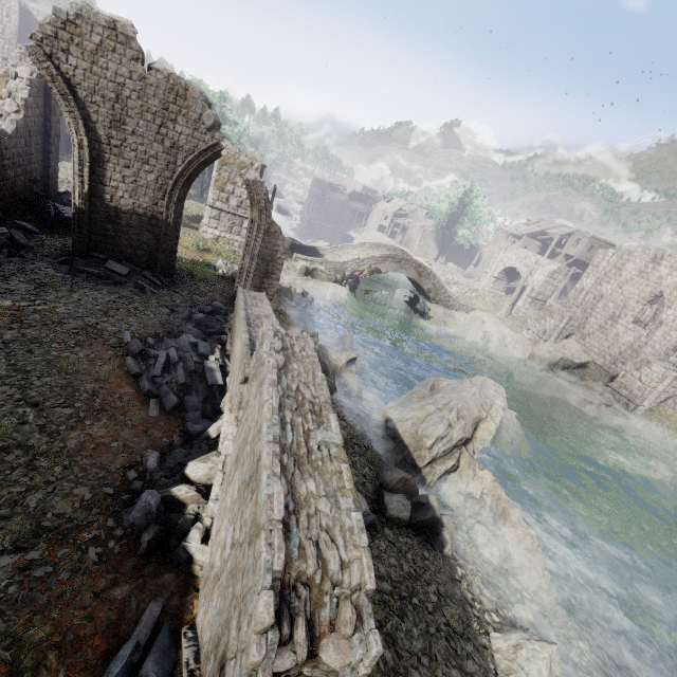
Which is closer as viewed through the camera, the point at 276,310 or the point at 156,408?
the point at 156,408

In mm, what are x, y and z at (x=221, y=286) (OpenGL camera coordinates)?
(-5719, 2562, -16562)

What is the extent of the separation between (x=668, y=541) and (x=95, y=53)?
2714cm

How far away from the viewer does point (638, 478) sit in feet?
57.2

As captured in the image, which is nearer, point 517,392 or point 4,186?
point 4,186

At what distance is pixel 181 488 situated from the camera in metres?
5.08

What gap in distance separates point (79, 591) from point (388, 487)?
669 centimetres

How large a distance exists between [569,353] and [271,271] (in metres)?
24.4

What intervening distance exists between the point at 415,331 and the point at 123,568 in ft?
86.3

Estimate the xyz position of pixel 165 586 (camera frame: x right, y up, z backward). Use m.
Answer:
(-2.20, -3.15, -4.30)

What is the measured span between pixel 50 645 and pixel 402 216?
262 feet

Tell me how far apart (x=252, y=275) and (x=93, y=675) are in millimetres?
12776

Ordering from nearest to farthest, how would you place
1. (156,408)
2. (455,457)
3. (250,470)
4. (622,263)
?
(250,470)
(156,408)
(455,457)
(622,263)

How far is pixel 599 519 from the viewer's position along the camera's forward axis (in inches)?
555

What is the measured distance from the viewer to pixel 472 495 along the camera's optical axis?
10.8 m

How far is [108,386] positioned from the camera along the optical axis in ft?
24.0

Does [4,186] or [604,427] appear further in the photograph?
[604,427]

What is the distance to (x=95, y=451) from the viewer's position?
5.75 metres

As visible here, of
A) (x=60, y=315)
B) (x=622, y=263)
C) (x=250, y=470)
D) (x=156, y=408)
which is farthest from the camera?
(x=622, y=263)

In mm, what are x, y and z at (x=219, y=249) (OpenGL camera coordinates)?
(-7416, 5570, -21094)

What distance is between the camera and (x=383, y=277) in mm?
46906

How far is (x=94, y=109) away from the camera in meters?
10.6

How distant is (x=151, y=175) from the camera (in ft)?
39.0
